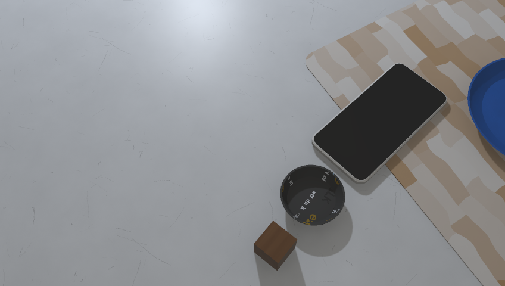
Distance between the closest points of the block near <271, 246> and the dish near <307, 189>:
18 millimetres
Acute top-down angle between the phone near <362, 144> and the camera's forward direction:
47°
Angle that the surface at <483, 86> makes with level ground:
28°
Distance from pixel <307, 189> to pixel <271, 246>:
84 millimetres
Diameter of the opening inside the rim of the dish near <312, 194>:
63 millimetres
